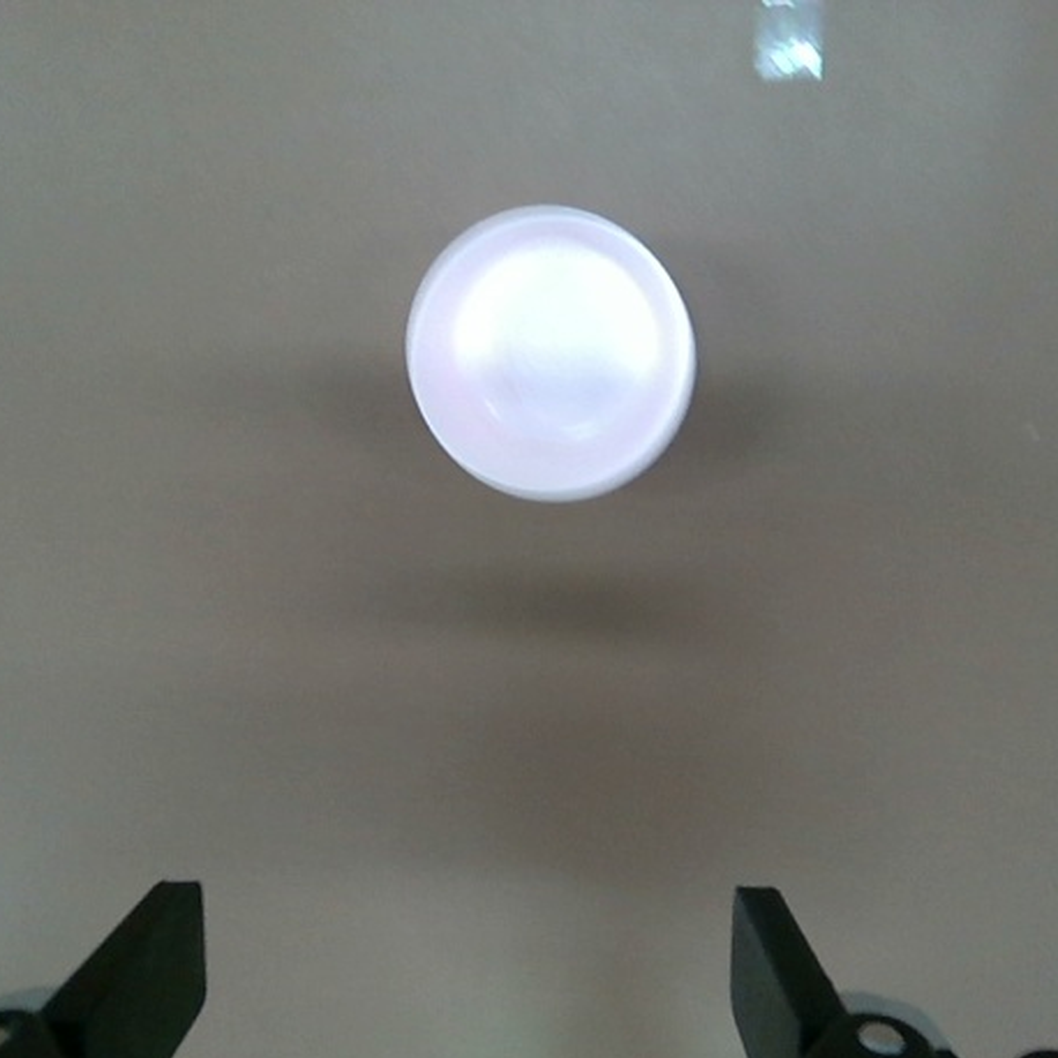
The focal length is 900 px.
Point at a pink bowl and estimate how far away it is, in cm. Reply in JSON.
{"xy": [550, 352], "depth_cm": 41.7}
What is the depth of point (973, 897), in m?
0.510
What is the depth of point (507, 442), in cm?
42.5
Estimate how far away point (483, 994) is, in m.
0.565
